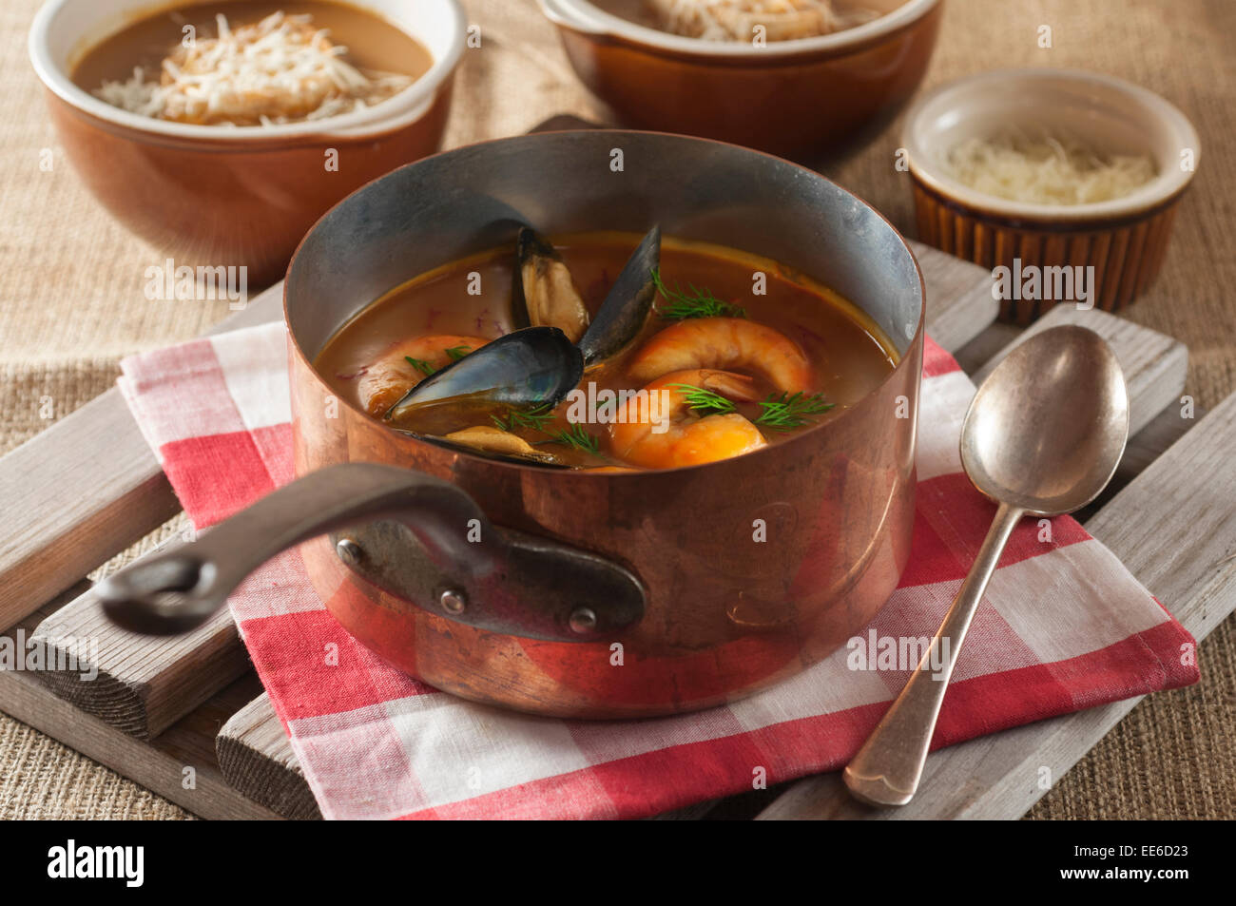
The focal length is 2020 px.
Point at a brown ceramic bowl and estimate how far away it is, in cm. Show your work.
Position in the image: (1042, 225)
Edge pixels: (901, 144), (1175, 208)
Size in the image = √((1175 − 901)² + (208 − 144)²) = 281 px
Actual size ≈ 10.0 cm
Depth = focal length × actual size / size in the image = 2020 × 10.0 / 281 = 71.9 cm
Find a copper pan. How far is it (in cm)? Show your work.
Position in the image: (576, 533)
Edge pixels: (100, 588), (916, 391)
Size in the image = √((916 − 100)² + (588 − 391)²) = 839 px
Actual size ≈ 19.8 cm
Depth = focal length × actual size / size in the image = 2020 × 19.8 / 839 = 47.7 cm
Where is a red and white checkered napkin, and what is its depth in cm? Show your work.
Position in the image: (646, 761)
Edge pixels: (231, 598), (1195, 680)
Size in the image = √((1195 − 231)² + (680 − 598)²) = 967 px
Actual size ≈ 24.2 cm
Depth = focal length × actual size / size in the image = 2020 × 24.2 / 967 = 50.6 cm
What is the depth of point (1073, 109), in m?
0.747
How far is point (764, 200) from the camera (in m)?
0.555
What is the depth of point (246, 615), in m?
0.515
